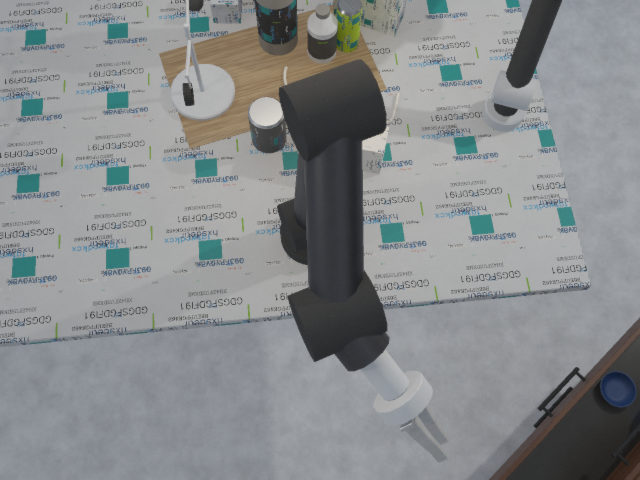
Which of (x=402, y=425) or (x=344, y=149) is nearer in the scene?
(x=344, y=149)

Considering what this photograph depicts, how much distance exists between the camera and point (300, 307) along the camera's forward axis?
0.903 m

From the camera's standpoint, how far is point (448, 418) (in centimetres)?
205.3

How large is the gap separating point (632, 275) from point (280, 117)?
1.384 m

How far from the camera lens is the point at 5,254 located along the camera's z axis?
1407mm

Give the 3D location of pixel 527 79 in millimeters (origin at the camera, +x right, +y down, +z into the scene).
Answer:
(411, -318, 1404)

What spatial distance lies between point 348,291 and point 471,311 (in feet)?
4.419

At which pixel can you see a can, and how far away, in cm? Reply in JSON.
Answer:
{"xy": [267, 125], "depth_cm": 139.3}

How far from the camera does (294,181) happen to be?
147.3cm

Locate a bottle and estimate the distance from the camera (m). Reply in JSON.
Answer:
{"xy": [322, 35], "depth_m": 1.486}

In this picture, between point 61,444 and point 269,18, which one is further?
point 61,444

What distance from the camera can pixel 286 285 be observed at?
1390mm

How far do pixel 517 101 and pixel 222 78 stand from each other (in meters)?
0.626

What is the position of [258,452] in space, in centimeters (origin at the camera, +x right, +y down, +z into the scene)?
(-17.5, 60.4, 201.3)

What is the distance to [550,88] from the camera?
2.468m

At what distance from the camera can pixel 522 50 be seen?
1.365 metres

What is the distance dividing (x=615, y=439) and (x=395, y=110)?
931mm

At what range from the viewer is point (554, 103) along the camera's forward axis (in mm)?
2445

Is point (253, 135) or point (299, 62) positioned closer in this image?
point (253, 135)
